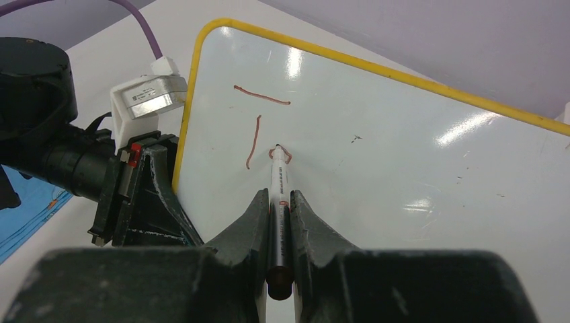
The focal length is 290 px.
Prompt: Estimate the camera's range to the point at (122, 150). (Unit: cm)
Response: Approx. 23.2 cm.

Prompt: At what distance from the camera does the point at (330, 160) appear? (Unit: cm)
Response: Approx. 21.0 cm.

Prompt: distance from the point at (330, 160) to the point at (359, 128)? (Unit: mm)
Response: Approx. 31 mm.

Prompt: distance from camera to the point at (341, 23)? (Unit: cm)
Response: Approx. 58.5 cm.

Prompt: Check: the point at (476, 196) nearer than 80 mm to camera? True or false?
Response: False.

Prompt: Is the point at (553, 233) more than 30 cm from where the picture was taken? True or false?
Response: False.

